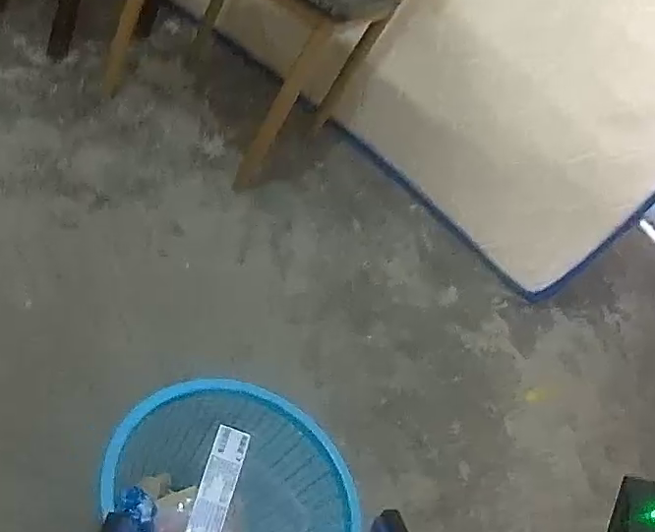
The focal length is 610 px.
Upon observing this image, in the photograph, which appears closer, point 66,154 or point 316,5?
point 316,5

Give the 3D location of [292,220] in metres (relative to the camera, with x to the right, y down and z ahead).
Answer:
(-0.066, -0.088, 1.166)

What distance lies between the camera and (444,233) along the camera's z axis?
4.644 feet

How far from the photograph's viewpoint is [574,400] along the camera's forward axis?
126.7 cm

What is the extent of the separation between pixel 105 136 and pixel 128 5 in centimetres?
25.8

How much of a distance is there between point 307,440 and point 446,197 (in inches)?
36.89

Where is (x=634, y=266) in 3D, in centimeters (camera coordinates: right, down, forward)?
(112.3, -4.1, 201.6)

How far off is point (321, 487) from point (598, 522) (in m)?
0.783

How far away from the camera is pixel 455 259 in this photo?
1368 millimetres

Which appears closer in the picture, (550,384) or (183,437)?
(183,437)

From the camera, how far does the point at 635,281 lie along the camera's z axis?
1.931 metres

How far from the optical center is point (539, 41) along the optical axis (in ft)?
3.840

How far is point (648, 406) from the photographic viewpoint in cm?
145.1

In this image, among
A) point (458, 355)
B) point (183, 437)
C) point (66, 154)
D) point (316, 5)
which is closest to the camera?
point (183, 437)

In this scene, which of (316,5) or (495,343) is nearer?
(316,5)

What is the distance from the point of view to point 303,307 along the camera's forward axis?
1022 millimetres

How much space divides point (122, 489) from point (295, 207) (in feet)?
2.409

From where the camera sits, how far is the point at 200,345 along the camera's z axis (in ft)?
2.846

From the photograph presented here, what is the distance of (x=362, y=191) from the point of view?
53.28 inches

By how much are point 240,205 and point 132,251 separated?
0.259 m

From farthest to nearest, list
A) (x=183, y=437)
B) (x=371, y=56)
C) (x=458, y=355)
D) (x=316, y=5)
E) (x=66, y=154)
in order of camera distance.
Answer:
(x=371, y=56)
(x=458, y=355)
(x=66, y=154)
(x=316, y=5)
(x=183, y=437)

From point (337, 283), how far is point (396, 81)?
1.786 ft

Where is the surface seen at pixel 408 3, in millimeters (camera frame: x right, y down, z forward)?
(191, -592, 1262)
